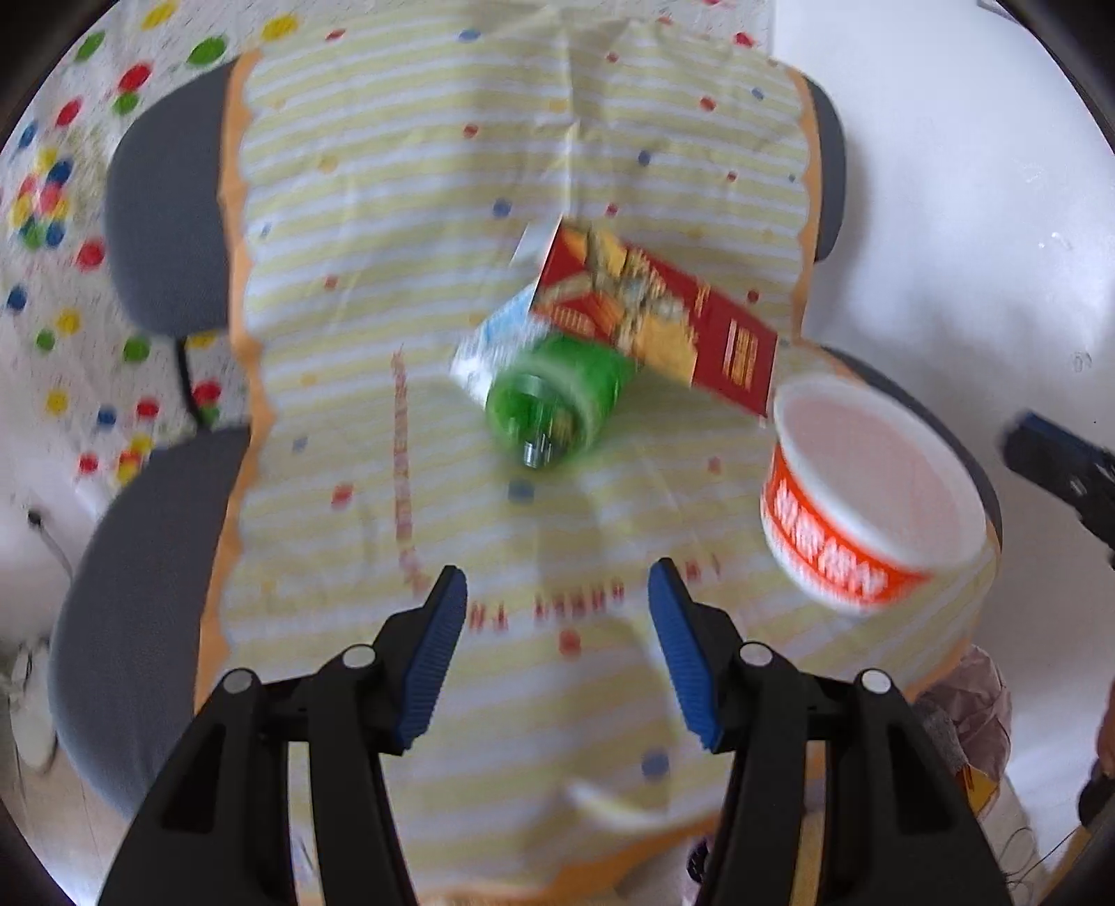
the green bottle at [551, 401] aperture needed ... 6.4 cm.
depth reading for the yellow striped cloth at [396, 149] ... 23.6 cm.
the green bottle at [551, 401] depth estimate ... 23.6 cm.
